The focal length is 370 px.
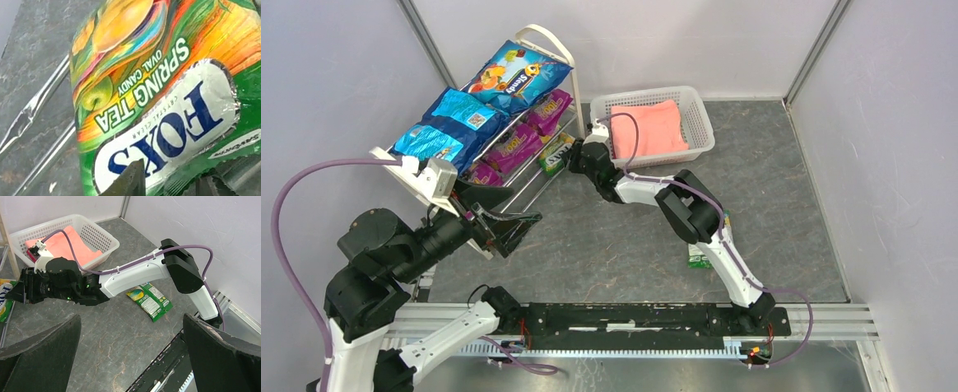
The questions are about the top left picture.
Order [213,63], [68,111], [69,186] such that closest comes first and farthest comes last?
[213,63], [69,186], [68,111]

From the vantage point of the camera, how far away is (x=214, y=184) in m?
0.11

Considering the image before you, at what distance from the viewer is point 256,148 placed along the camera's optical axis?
0.477 ft

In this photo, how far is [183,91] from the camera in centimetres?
15.4

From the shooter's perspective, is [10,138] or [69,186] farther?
[10,138]

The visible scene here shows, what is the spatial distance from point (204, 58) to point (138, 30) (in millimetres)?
50

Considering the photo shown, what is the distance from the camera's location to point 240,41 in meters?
0.14

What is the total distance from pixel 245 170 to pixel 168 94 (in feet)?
0.20

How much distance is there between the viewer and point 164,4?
0.581 ft

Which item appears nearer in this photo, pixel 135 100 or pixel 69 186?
pixel 135 100

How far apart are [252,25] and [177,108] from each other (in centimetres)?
4.5

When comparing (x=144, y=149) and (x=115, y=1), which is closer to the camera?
(x=144, y=149)

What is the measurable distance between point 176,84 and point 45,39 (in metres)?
0.26

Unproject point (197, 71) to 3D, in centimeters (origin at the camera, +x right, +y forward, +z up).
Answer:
(2.8, 15.0, 1.1)

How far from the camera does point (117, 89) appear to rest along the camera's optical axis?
190 mm

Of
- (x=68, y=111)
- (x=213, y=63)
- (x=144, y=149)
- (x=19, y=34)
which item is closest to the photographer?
(x=213, y=63)

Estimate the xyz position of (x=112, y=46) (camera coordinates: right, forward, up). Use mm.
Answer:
(-9, 202, 27)

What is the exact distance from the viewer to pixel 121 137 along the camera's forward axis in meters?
0.18

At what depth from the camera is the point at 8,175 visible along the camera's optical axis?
354 millimetres

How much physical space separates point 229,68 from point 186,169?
0.05m

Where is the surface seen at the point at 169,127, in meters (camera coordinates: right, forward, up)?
(0.017, 0.157, -0.013)

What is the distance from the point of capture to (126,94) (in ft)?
0.60

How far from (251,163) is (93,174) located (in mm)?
82
